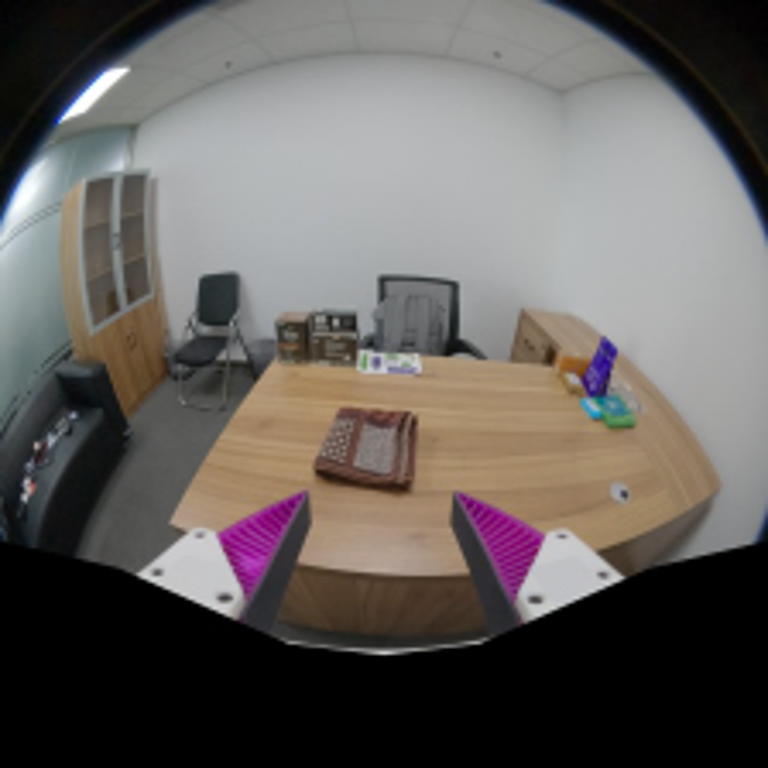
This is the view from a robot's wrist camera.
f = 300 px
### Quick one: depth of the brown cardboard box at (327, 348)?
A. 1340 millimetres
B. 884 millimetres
B

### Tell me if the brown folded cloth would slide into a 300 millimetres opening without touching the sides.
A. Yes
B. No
A

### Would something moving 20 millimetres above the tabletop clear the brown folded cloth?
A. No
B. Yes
A

